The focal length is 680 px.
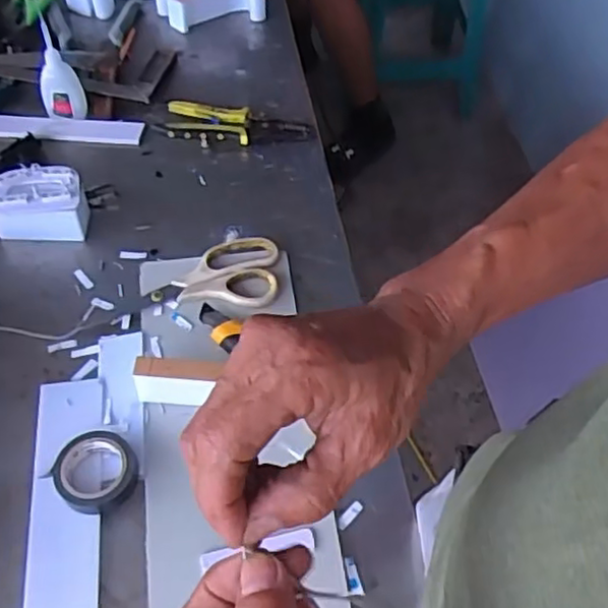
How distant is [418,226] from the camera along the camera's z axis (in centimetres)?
177.9

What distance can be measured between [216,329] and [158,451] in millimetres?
115

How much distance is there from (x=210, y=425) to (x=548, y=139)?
1.884m

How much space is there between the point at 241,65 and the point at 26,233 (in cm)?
34.9

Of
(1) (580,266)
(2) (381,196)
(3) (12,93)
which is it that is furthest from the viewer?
(2) (381,196)

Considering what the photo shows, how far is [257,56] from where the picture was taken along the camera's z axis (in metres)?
0.858

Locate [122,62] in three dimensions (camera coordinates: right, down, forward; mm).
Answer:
(-221, -293, 834)

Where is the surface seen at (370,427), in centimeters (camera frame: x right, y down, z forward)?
(2.7, 5.0, 27.5)

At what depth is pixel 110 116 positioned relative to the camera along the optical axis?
2.512ft

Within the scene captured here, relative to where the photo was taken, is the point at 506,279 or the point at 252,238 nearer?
the point at 506,279

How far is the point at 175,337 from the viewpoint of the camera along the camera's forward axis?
0.601 metres

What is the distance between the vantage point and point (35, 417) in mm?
557

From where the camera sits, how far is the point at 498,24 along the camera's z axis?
6.102 ft

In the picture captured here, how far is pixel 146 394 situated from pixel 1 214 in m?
0.234

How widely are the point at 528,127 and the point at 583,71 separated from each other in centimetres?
19.8

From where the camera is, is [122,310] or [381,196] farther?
[381,196]

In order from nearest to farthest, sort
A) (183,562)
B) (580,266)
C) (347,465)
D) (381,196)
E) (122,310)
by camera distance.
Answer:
(347,465) < (580,266) < (183,562) < (122,310) < (381,196)

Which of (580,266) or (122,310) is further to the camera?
(122,310)

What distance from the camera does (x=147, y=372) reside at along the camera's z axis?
529 mm

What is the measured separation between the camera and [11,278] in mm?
646

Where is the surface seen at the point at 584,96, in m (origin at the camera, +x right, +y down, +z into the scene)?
(0.769, -0.571, 1.900)

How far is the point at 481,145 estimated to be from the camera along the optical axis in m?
1.920

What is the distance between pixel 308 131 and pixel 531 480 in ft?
1.798
